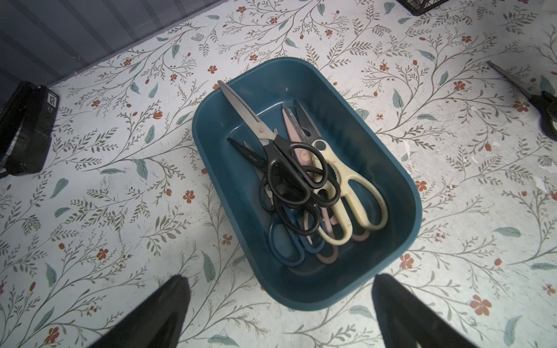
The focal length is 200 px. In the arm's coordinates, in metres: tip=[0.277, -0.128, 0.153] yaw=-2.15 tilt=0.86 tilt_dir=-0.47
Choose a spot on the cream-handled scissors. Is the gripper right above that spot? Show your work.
Cream-handled scissors: at (347, 174)
Where the gripper would land: (292, 268)
Error right in the picture ~ 0.069 m
Error up in the picture ~ 0.098 m
Picture right, in the arm's axes = (cos(yaw), sin(yaw)) = (cos(-2.15), sin(-2.15)) = (-0.547, -0.837)
Picture up, in the arm's axes = (-sin(yaw), cos(yaw)) = (0.837, -0.547)
Move = error right * picture right + error up * picture up = 0.069 * (-0.547, -0.837) + 0.098 * (0.837, -0.547) = (0.044, -0.111) m
New position = tip + move = (0.277, -0.128) + (0.044, -0.111) = (0.321, -0.239) m
Length of the move = sqrt(0.044**2 + (-0.111)**2) = 0.119 m
Lined up (within 0.02 m)? 0.119 >= 0.02, so no
